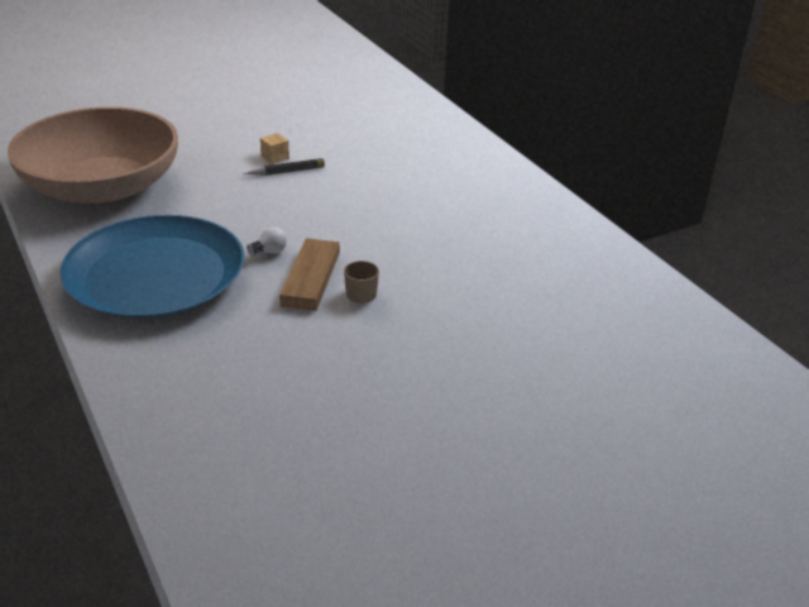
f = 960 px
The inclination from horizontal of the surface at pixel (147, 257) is 0 deg.
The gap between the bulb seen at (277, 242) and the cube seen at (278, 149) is 161 mm.
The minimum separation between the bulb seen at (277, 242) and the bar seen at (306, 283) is 16 mm.
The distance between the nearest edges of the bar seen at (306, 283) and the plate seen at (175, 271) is 41 mm.
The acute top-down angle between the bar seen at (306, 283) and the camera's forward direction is 8 deg.
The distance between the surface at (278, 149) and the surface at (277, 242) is 189 mm.
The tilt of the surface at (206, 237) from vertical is 58 deg.
